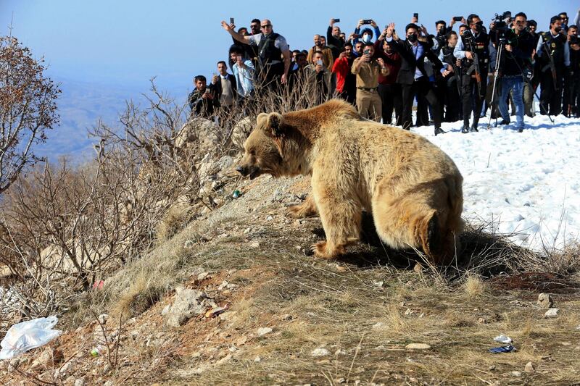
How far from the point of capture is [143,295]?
6.29 metres

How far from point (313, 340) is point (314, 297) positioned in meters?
1.00

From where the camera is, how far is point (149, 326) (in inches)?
225

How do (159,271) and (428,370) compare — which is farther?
(159,271)

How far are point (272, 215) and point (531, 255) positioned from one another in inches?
125

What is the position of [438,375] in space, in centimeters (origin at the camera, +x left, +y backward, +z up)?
(-92, -373, -113)

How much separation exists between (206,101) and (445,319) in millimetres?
9569

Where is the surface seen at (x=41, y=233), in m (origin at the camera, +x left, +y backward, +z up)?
(3.26, -7.89, -0.53)

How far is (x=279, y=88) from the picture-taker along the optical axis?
13172 millimetres

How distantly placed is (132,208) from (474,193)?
5.38 m

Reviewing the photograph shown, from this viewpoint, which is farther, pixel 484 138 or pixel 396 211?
pixel 484 138

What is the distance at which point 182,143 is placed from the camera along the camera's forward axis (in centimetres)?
1191

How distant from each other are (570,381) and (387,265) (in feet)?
9.27

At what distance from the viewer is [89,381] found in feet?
16.1

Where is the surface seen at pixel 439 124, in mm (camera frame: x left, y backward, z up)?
(-3590, -14430, 1634)

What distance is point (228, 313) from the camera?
535 cm

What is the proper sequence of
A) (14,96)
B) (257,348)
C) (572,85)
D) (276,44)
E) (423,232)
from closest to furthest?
(257,348) → (423,232) → (276,44) → (572,85) → (14,96)

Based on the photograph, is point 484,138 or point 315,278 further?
point 484,138

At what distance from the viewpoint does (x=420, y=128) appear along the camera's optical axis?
15.8 m

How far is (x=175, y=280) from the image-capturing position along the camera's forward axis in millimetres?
6348

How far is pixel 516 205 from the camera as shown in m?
9.38

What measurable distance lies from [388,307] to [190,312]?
1.81 m

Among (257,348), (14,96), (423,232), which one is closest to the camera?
(257,348)
